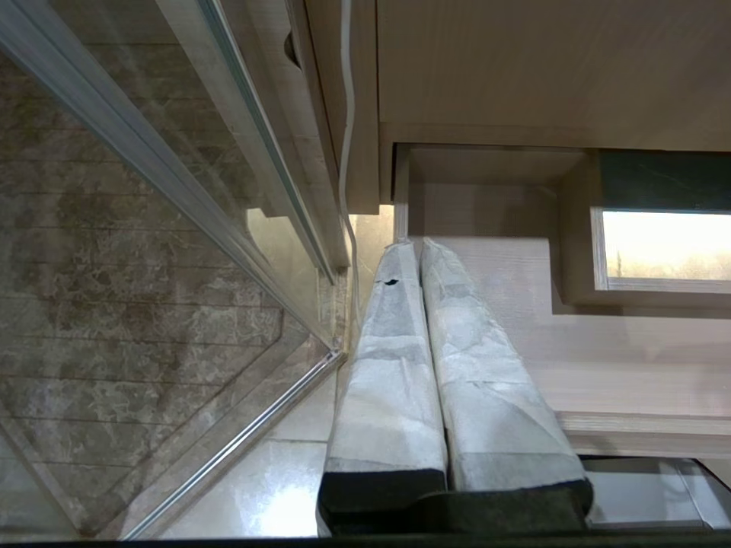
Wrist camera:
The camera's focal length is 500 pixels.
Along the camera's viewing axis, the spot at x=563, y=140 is 51.4 centimetres out.
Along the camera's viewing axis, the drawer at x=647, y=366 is 62.0 centimetres out.
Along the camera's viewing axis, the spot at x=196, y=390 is 78.8 centimetres out.
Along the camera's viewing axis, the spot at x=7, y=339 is 80.7 centimetres out.
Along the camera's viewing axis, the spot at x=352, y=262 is 83.5 centimetres out.
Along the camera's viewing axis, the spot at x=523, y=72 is 40.2 centimetres out.
